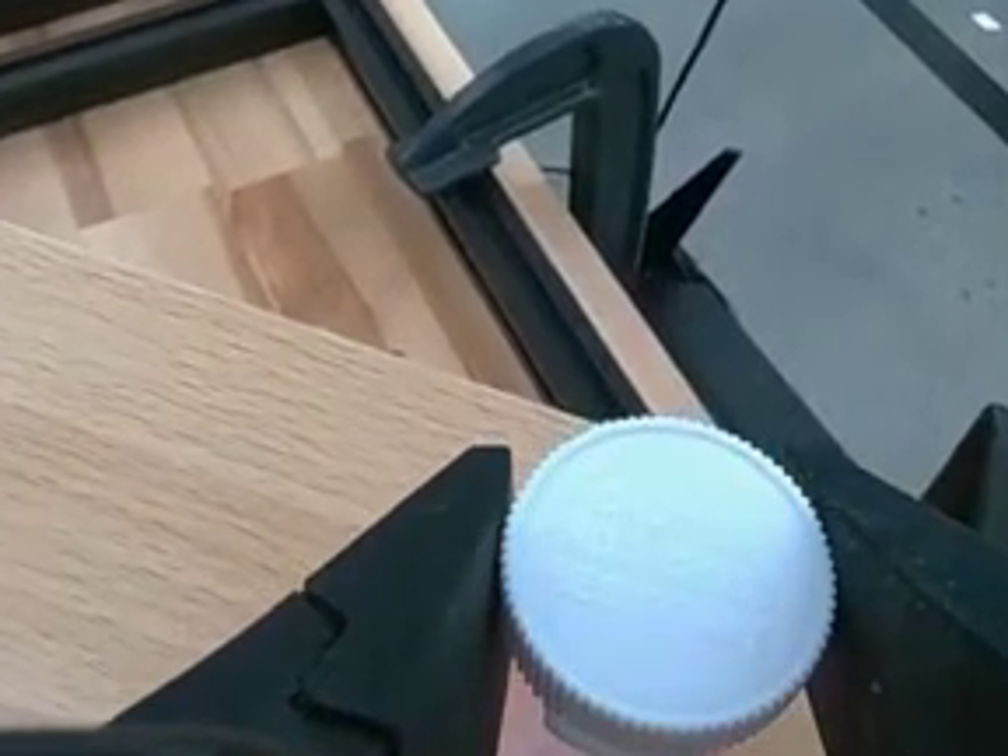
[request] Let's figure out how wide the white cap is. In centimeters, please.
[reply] about 2.7 centimeters
